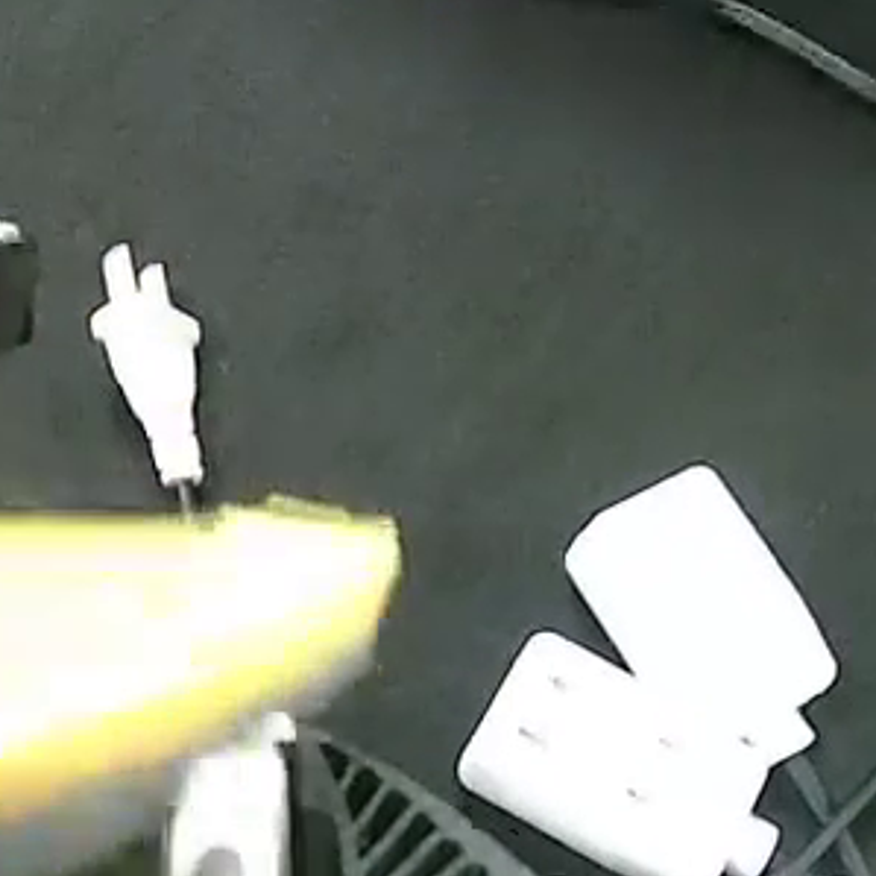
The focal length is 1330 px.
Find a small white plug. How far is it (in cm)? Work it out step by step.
Location: (145, 332)
Edge pixels: (118, 382), (197, 344)
Size in pixels = √((197 - 118)² + (382 - 344)²) = 88 px
Actual size ≈ 1.9 cm
Distance from the camera = focal length · actual size / size in pixels = 1330 · 1.9 / 88 = 28.7 cm
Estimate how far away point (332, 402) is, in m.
0.289
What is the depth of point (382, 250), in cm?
30.5
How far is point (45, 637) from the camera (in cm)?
8.9
